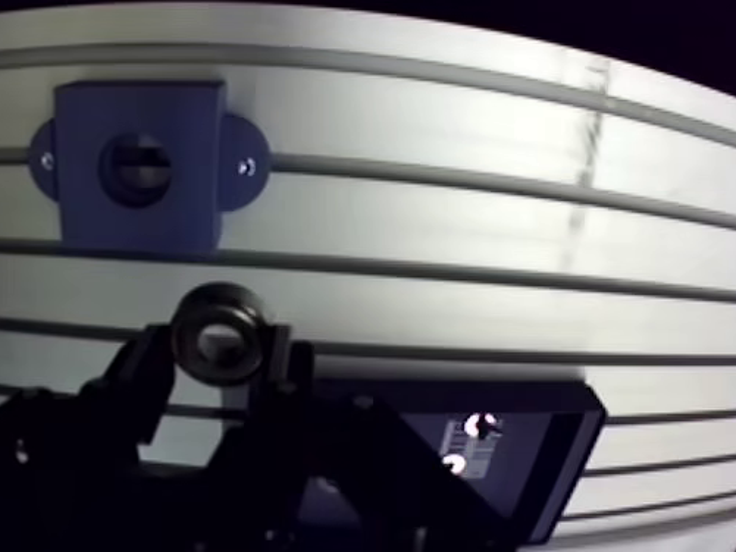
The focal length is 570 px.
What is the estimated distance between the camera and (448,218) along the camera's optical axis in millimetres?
278

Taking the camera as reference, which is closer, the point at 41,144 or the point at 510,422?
the point at 41,144

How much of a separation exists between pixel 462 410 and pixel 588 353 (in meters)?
0.094

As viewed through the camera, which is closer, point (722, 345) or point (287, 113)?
point (287, 113)

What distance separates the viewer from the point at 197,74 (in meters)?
0.236

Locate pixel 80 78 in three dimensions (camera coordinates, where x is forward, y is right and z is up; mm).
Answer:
(228, -133, 95)

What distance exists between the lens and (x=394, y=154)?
0.261 m

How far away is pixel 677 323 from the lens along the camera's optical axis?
0.325 meters

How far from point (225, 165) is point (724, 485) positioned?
0.490 metres

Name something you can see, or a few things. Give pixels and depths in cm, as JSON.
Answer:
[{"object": "tray", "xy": [558, 442], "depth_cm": 32.9}]

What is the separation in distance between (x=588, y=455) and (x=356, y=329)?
6.65 inches

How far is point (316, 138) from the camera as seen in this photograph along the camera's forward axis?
25.4cm

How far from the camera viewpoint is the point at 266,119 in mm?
248

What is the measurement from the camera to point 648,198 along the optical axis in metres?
0.289

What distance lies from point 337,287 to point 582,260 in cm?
13.6

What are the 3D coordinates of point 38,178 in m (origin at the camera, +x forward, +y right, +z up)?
(0.234, -0.157, 0.048)

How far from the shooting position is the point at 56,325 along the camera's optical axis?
0.938ft

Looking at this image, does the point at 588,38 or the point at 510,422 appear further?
the point at 510,422
